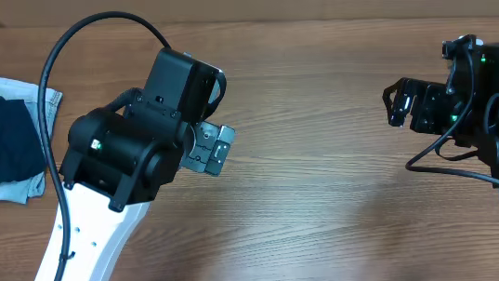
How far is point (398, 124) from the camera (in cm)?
59.5
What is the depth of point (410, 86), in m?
0.572
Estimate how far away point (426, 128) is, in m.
0.578
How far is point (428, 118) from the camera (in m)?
0.573
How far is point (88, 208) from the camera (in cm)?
35.3
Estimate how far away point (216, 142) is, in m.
0.553
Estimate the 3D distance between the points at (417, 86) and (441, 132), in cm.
7.1
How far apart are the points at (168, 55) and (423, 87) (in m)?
0.342
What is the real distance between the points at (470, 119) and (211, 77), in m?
0.313
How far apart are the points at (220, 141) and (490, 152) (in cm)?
31.2
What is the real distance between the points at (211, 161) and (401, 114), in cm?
26.8
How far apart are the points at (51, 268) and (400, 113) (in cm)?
45.9
